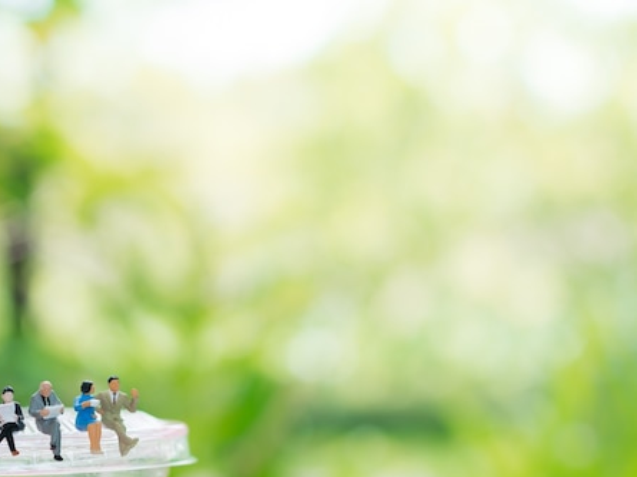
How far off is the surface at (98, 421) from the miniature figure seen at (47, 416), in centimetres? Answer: The distance is about 1.1 cm.
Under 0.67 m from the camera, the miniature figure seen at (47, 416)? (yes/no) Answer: yes
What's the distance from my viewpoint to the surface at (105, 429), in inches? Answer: It's 13.1 in away.
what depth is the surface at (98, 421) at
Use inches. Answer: The depth is 13.0 in.
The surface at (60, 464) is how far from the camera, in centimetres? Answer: 32.4 cm.
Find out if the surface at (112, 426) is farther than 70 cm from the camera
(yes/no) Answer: no
